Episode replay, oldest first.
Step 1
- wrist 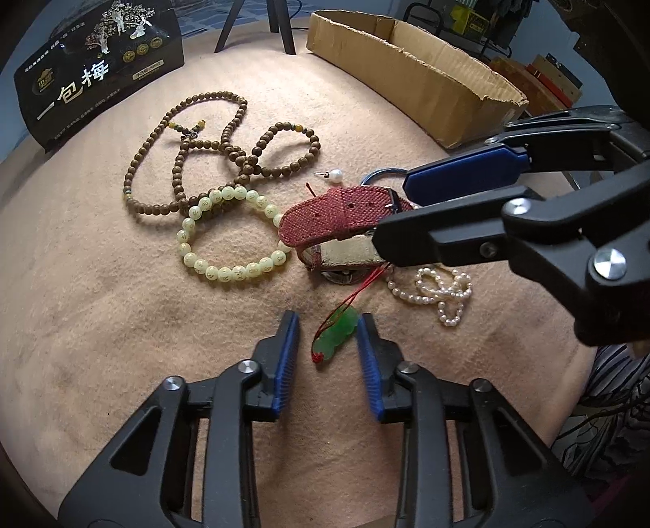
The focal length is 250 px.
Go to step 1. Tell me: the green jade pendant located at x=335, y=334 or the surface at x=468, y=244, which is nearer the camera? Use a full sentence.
Between the surface at x=468, y=244 and the green jade pendant located at x=335, y=334, the nearer to the camera turns out to be the surface at x=468, y=244.
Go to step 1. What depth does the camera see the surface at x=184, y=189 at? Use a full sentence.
Looking through the camera, the surface at x=184, y=189 is about 14.3 centimeters away.
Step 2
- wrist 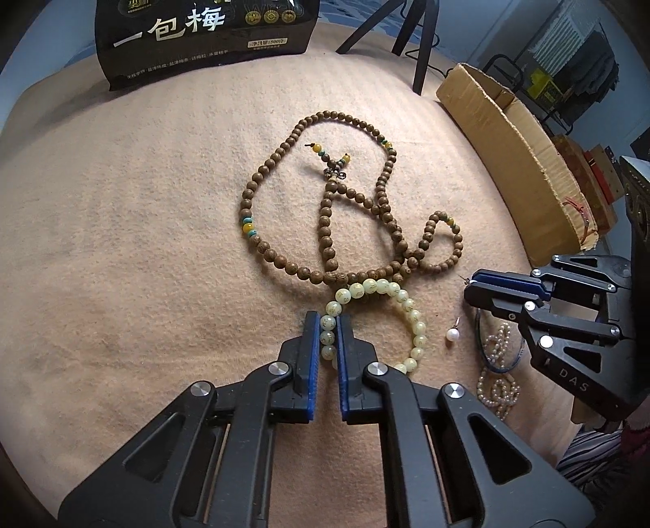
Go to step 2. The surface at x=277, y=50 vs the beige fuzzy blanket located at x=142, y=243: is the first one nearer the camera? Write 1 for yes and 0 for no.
0
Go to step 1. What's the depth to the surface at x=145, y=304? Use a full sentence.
Along the camera's viewing axis, the surface at x=145, y=304 is 11.1 centimeters out.
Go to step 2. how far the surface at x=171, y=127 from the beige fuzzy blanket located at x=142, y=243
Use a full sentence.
Going straight from the surface at x=171, y=127 to the beige fuzzy blanket located at x=142, y=243 covers 9.7 centimeters.
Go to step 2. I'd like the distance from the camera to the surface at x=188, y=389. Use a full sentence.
The scene depth at the surface at x=188, y=389 is 6.2 centimeters.
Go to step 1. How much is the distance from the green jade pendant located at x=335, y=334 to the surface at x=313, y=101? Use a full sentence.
Taking depth into account, the green jade pendant located at x=335, y=334 and the surface at x=313, y=101 are 19.7 centimeters apart.
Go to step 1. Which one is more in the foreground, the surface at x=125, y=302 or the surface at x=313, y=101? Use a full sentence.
Of the surface at x=125, y=302 and the surface at x=313, y=101, nearest the camera position is the surface at x=125, y=302.
